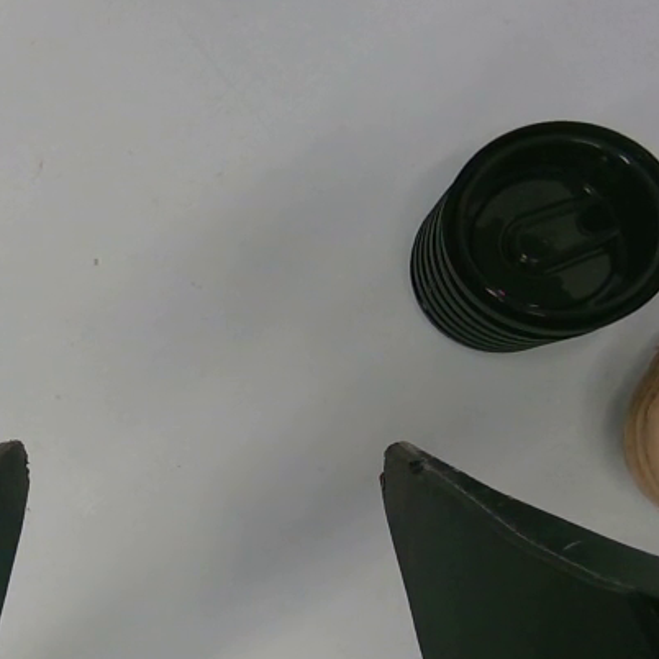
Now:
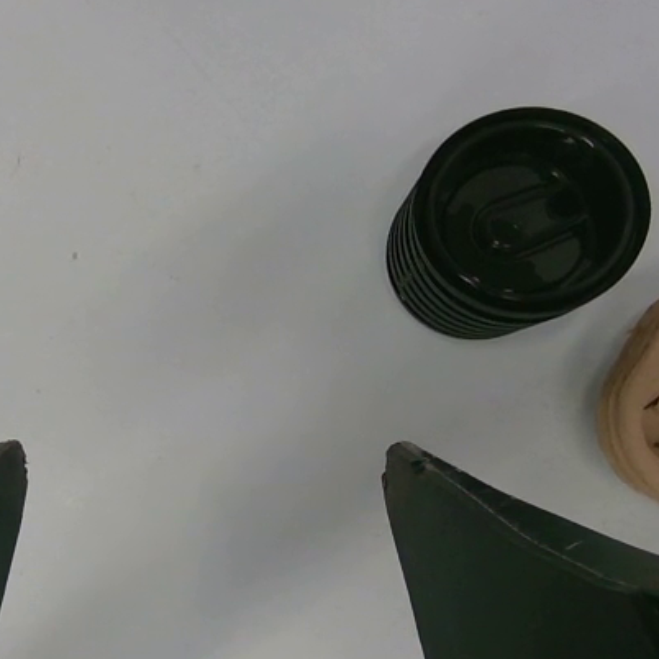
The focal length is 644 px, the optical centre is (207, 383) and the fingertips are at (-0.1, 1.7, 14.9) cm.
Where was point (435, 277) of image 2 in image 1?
[461, 290]
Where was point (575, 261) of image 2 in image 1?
[605, 277]
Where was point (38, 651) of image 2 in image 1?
[46, 657]
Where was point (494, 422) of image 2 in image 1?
[516, 435]
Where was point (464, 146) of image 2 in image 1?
[496, 159]
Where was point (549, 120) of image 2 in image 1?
[584, 135]
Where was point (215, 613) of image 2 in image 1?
[223, 619]
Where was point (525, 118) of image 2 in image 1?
[558, 132]
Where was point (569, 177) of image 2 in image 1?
[601, 193]
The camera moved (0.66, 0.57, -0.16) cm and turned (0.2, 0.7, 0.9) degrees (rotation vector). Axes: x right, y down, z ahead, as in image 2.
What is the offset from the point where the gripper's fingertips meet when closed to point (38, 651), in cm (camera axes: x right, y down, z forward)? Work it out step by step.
Match in image 1: (46, 657)
Lens distortion: small
Without the rotation = (46, 657) rotated by (-0.2, -0.7, -0.9) degrees = (42, 663)
Shift in y = 663 − 651 = 12 px
Pixels from centre = 663 − 383 = 280 px
Depth = (focal length × move down − pixels from centre × move ahead) ÷ shift = (644 × 0.57 − 280 × (-0.16)) ÷ 12 = (367.08 − (-44.8)) ÷ 12 = 411.88 ÷ 12 = 34.3 cm
Right of the camera ≈ -9.1 cm
Down from the camera ≈ 14.4 cm
From the fingertips = (right, down, depth) − fingertips = (-9.1, 14.4, 34.3) − (-0.1, 1.7, 14.9) = (-9.0, 12.7, 19.4) cm
Between the fingers? no
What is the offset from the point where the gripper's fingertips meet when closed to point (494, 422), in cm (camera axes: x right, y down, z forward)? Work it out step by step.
Match in image 1: (516, 435)
Lens distortion: small, but the parallax is too slight for a reliable depth
Depth ≈ 33.6 cm
Right of the camera = (x − centre x) × depth ÷ focal length = (494 − 207) × 33.6 ÷ 644 = 15.0 cm
Down from the camera = (y − centre y) × depth ÷ focal length = (422 − 383) × 33.6 ÷ 644 = 2.0 cm
From the fingertips = (right, down, depth) − fingertips = (15.0, 2.0, 33.6) − (-0.1, 1.7, 14.9) = (15.1, 0.3, 18.7) cm
Between the fingers? no
